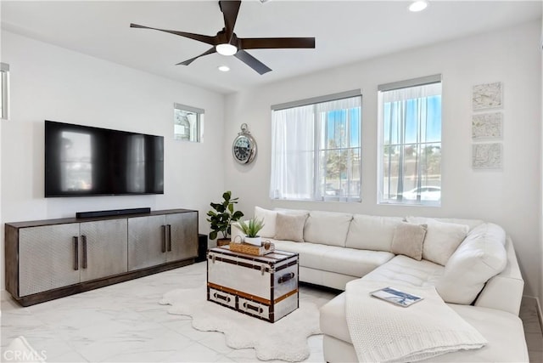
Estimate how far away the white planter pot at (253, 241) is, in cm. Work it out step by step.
Edge pixels: (244, 238), (262, 242)
True span: about 17.7 cm
Span in pixels = sqrt((262 - 244)^2 + (242 - 238)^2) = 18 px
Focal length: about 310 px
Distance = focal length * true span / span in pixels = 310 * 17.7 / 18 = 304.8 cm
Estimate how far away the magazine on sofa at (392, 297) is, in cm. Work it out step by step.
Edge pixels: (370, 294), (421, 299)
True span: about 31.9 cm
Span in pixels = sqrt((421 - 370)^2 + (299 - 294)^2) = 51 px
Distance = focal length * true span / span in pixels = 310 * 31.9 / 51 = 193.9 cm
